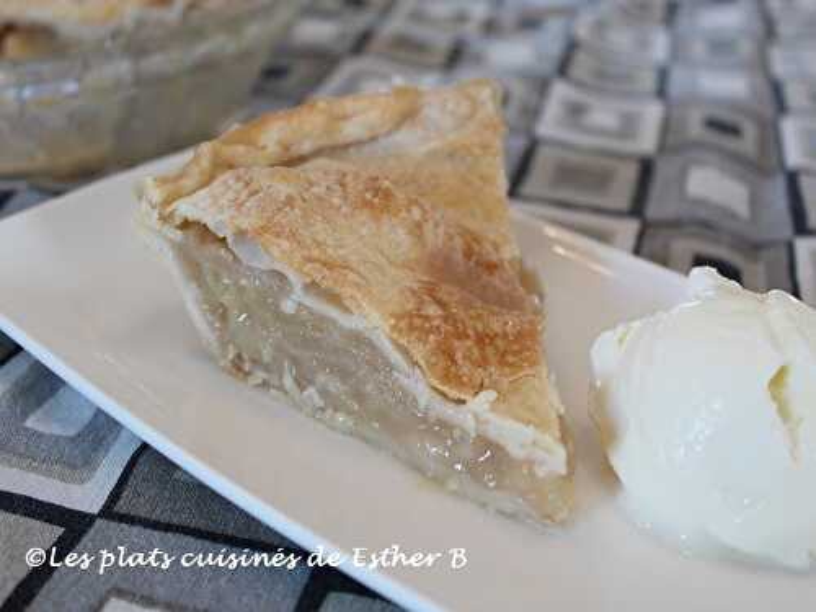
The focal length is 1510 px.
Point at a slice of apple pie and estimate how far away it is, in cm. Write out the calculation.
Position in the image: (376, 284)
Endpoints: (239, 128), (572, 496)
Span in the image = √((572 - 239)² + (496 - 128)²) = 496 px
Physical span ≈ 10.5 cm
Depth = focal length × physical span / span in the image = 1510 × 10.5 / 496 = 32.0 cm
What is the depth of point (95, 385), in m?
0.30
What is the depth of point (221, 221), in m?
0.32
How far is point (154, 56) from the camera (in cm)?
40.4
